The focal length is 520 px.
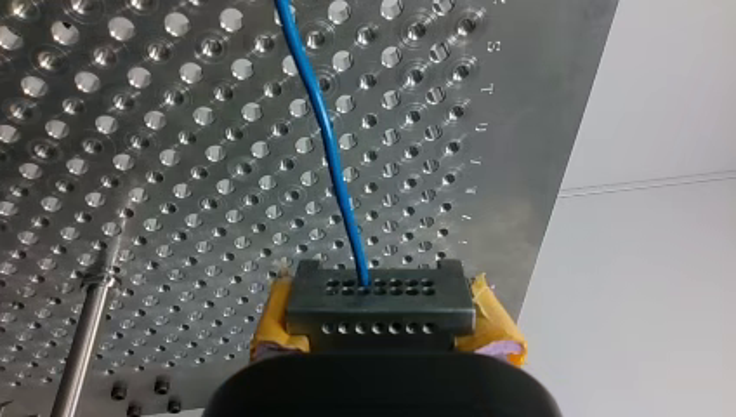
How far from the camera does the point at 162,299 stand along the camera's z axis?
30.8 centimetres

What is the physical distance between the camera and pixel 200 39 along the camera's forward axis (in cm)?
20.1

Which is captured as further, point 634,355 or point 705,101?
point 705,101

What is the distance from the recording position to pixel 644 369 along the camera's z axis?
89.3 centimetres

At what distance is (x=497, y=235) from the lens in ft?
1.002

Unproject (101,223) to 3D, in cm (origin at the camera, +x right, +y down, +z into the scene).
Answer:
(-13.3, 0.0, 26.0)

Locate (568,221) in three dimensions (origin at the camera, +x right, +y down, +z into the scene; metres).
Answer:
(0.447, -0.003, 1.182)

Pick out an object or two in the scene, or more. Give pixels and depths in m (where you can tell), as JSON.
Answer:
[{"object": "blue cable", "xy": [330, 141]}, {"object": "perforated table", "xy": [176, 174], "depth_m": 0.245}]

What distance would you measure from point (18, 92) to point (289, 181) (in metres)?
0.115

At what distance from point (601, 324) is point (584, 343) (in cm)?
5.9

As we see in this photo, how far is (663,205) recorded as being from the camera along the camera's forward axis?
119.4 cm

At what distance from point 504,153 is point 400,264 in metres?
0.094

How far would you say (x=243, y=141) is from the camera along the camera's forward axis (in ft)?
0.776

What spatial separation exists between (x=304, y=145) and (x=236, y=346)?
172 mm

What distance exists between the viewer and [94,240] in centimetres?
26.8

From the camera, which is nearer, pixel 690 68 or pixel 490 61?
pixel 490 61

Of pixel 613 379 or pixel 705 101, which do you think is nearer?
pixel 613 379

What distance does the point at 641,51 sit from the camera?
1011 millimetres
